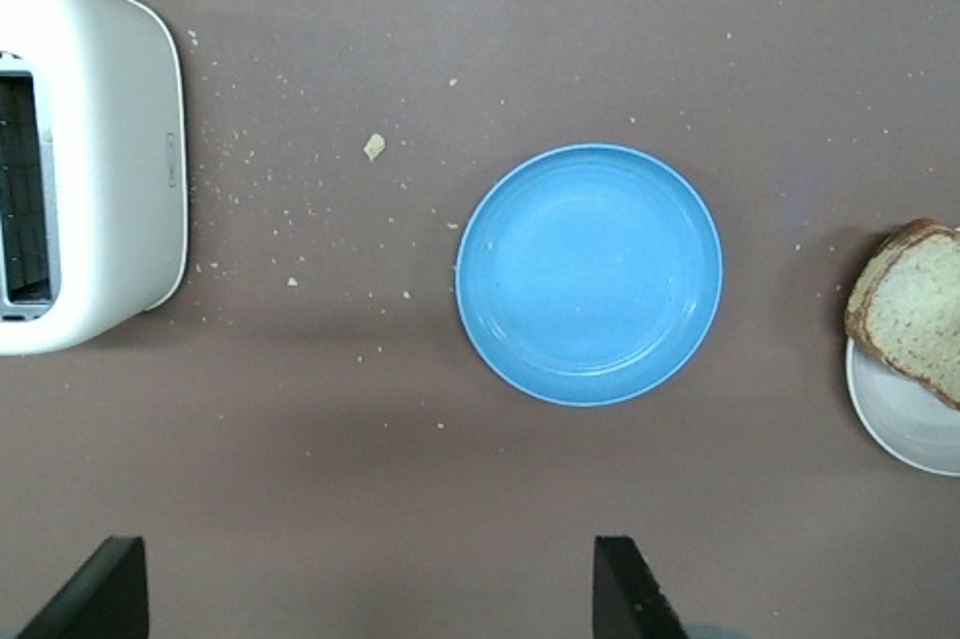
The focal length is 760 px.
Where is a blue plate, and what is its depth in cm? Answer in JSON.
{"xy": [591, 256], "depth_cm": 57.8}
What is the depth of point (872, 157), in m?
0.57
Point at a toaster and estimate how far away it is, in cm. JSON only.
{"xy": [59, 71], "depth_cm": 40.8}
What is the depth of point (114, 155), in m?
0.44
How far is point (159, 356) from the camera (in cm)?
59.9
